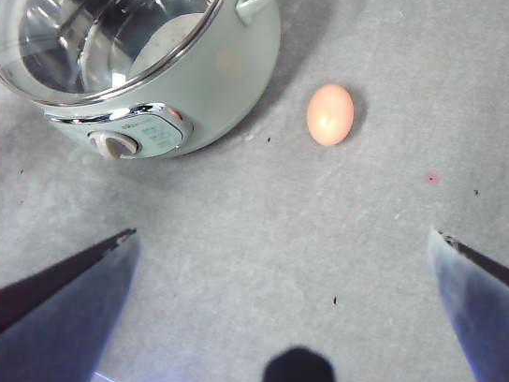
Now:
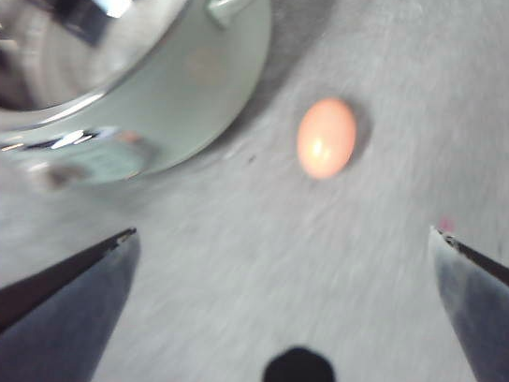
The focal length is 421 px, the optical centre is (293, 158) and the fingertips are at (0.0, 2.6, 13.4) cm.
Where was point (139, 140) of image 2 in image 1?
[181, 117]
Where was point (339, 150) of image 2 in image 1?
[341, 123]
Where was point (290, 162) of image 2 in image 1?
[301, 138]
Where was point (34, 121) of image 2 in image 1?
[91, 98]
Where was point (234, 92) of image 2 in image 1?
[254, 81]
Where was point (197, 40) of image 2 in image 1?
[227, 35]
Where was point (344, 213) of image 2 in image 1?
[348, 175]
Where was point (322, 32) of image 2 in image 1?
[322, 37]
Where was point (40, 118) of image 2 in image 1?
[96, 96]
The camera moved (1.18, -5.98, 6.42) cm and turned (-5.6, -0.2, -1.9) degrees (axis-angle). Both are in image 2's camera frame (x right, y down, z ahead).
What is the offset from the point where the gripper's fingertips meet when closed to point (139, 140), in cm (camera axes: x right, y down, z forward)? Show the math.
In image 1: (181, 117)
Lens distortion: small
Corrected for the turn = (181, 117) rotated by (5.6, 0.2, 1.9) degrees = (183, 71)
Parallax in y = 71 - 140 = -69 px
Pixels from centre = 71 - 158 = -87 px
Depth = (focal length * move down - pixels from centre * move ahead) / parallax = (421 * (-5.98) - (-87) * 6.42) / (-69) = (-2517.58 - (-558.54)) / (-69) = -1959.04 / (-69) = 28.4 cm
Right of the camera = (x - centre x) * depth / focal length = (139 - 293) * 28.4 / 421 = -10.4 cm
Down from the camera = (y - centre y) * depth / focal length = (140 - 158) * 28.4 / 421 = -1.2 cm
Offset = (right, down, depth) - fingertips = (-10.4, -1.2, 28.4) - (0.0, 2.6, 13.4) = (-10.4, -3.8, 15.0) cm
Is that point where the fingertips would close? no
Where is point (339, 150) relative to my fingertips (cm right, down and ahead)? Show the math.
In image 1: (341, 123)
Lens distortion: small
Corrected for the turn = (341, 123) rotated by (5.6, 0.2, 1.9) degrees = (345, 83)
Parallax in y = 83 - 150 = -67 px
Pixels from centre = 83 - 158 = -75 px
Depth = (focal length * move down - pixels from centre * move ahead) / parallax = (421 * (-5.98) - (-75) * 6.42) / (-67) = (-2517.58 - (-481.5)) / (-67) = -2036.08 / (-67) = 30.4 cm
Right of the camera = (x - centre x) * depth / focal length = (339 - 293) * 30.4 / 421 = 3.3 cm
Down from the camera = (y - centre y) * depth / focal length = (150 - 158) * 30.4 / 421 = -0.6 cm
Offset = (right, down, depth) - fingertips = (3.3, -0.6, 30.4) - (0.0, 2.6, 13.4) = (3.3, -3.2, 17.0) cm
Is that point where the fingertips would close? no
